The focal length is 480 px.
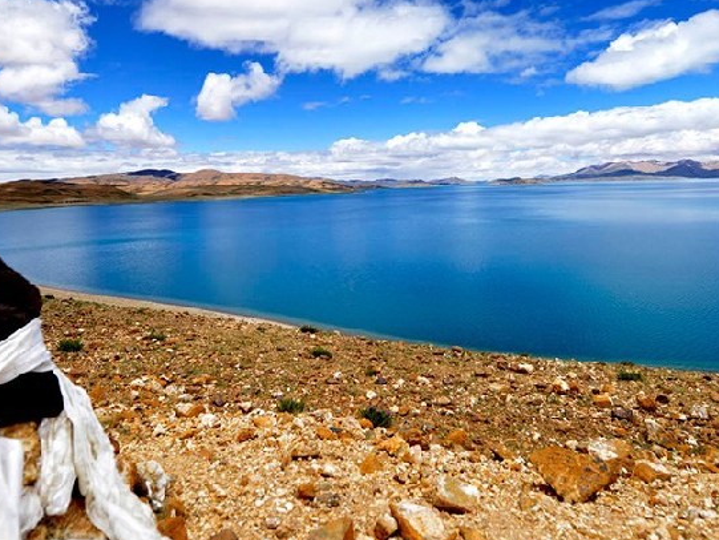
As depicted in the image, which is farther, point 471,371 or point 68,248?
point 68,248

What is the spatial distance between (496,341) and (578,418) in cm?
1419

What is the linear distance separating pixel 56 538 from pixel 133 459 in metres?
3.71

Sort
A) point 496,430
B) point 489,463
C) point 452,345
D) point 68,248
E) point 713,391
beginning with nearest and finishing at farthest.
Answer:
1. point 489,463
2. point 496,430
3. point 713,391
4. point 452,345
5. point 68,248

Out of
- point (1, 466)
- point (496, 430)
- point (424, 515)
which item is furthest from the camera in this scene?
point (496, 430)

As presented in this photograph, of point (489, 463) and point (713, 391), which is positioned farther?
point (713, 391)

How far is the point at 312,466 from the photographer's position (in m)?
7.90

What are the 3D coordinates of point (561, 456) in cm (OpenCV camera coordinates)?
(337, 309, 815)

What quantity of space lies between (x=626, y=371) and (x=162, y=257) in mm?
54924

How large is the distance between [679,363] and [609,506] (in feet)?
57.5

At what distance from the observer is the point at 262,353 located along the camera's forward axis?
50.4ft

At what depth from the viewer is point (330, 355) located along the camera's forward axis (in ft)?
51.0

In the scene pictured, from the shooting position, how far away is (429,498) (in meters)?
7.12

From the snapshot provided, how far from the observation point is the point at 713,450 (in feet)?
29.7

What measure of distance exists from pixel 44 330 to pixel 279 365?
28.9ft

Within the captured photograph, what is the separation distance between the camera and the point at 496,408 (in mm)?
11142

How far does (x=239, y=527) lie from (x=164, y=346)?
10265 millimetres

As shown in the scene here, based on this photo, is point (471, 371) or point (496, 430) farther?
point (471, 371)

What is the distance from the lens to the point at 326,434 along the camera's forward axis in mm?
9216

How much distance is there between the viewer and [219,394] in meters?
11.5

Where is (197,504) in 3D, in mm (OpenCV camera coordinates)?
(-2215, 3196, 6904)

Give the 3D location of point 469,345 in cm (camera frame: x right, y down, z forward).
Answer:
(557, 374, 2429)

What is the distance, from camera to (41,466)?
4797 mm
